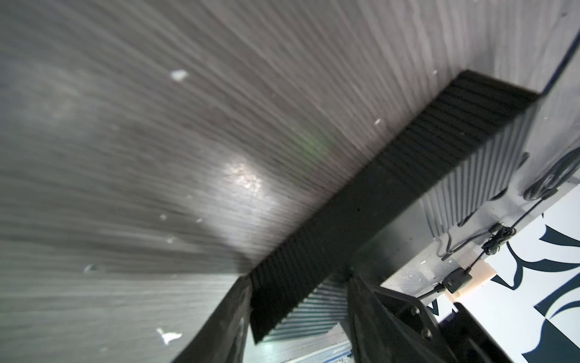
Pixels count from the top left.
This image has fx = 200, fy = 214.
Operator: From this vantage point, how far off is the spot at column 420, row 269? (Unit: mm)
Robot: 280 mm.
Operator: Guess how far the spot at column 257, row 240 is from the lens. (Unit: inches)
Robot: 3.6 in.
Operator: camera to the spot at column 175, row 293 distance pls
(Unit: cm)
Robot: 8.9 cm.
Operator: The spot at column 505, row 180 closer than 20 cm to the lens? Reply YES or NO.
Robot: YES.
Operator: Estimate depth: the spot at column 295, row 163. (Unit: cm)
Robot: 7.6 cm.
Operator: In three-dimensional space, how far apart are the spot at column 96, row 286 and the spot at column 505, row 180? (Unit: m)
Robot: 0.175 m.
